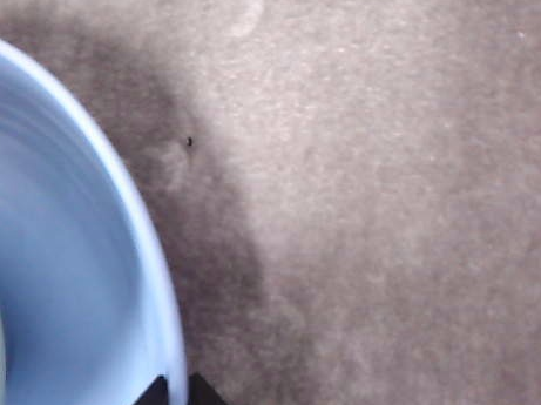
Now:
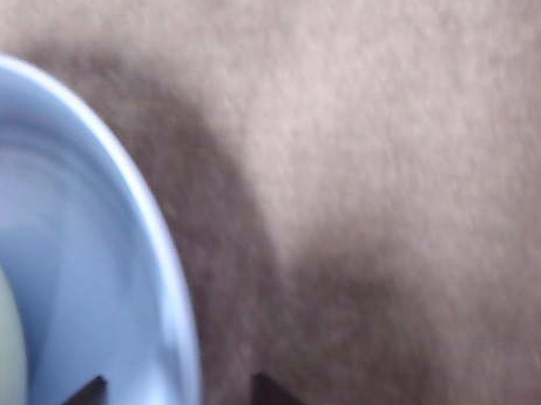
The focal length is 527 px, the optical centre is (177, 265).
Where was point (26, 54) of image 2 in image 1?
out of view
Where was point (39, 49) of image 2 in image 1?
out of view
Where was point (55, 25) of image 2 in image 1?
out of view
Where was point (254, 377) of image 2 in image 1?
on the gripper
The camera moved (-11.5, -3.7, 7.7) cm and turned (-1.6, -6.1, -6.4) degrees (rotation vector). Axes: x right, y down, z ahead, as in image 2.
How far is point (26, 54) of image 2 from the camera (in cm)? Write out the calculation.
Match in image 1: out of view, so can't triangulate
Depth ≈ 17.5 cm
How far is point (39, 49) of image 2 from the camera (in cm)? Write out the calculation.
Match in image 1: out of view, so can't triangulate
Depth ≈ 17.2 cm
